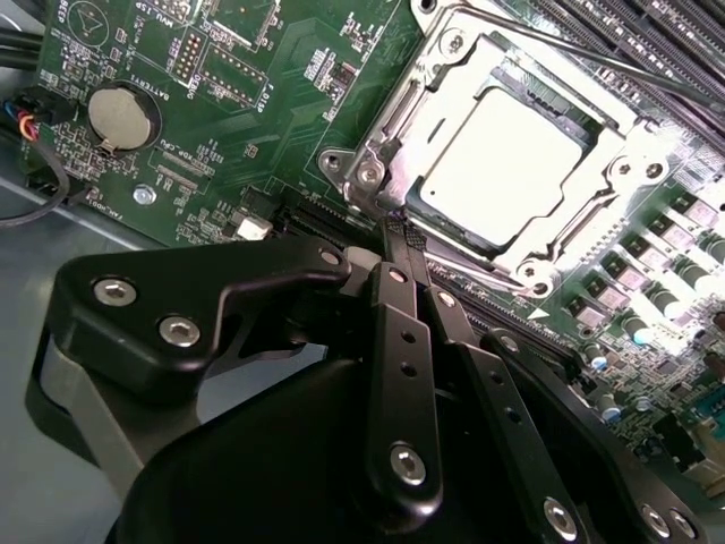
distance from camera to the thin silvery metal cpu cover seen at [512, 108]: 13.6 centimeters.
point-to-point distance the thin silvery metal cpu cover seen at [512, 108]–the surface at [694, 374]: 15.1 centimeters.
which nearer the surface at [307, 337] vs the silvery-grey square cpu seen at [509, 169]: The surface at [307, 337].
d(the surface at [224, 113], the silvery-grey square cpu seen at [509, 169]): 9.5 centimeters.
Euclidean distance the surface at [307, 337] to the surface at [58, 376]: 5.3 centimeters.
